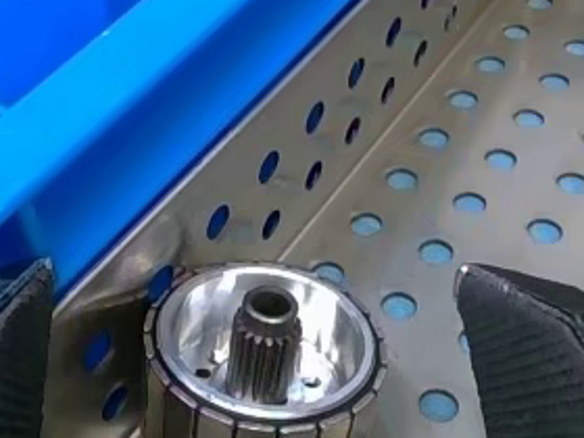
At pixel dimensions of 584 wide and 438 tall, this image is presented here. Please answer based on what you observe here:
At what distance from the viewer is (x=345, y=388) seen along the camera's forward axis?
0.377 ft

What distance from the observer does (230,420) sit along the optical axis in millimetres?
108

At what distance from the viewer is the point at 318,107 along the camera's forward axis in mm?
152

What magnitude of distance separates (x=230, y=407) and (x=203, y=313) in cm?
1.9

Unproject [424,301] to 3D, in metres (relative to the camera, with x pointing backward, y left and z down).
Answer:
(-0.154, -0.023, 0.015)

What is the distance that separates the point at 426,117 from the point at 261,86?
0.063m

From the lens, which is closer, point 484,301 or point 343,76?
point 484,301

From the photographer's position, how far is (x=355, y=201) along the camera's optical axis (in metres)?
0.172

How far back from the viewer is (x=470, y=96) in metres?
0.195

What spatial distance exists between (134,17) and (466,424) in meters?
0.082

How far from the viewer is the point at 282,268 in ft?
0.434

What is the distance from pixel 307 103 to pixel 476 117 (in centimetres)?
5.8

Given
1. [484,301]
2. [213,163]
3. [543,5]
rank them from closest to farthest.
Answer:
[484,301], [213,163], [543,5]

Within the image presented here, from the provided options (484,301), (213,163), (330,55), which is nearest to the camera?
(484,301)

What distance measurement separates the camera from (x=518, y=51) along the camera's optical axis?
0.205m

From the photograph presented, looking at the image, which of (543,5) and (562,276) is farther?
(543,5)

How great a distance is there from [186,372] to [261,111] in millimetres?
44

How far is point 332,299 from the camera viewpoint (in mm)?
129

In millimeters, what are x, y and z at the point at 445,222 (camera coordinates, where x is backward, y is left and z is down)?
(-167, -29, 1)

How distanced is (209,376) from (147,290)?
0.053ft

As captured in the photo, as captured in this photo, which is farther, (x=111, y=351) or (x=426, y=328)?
(x=426, y=328)

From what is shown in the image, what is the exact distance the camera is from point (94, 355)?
4.61 inches

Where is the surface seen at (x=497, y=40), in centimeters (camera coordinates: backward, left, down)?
(-20.9, -4.9, -4.3)
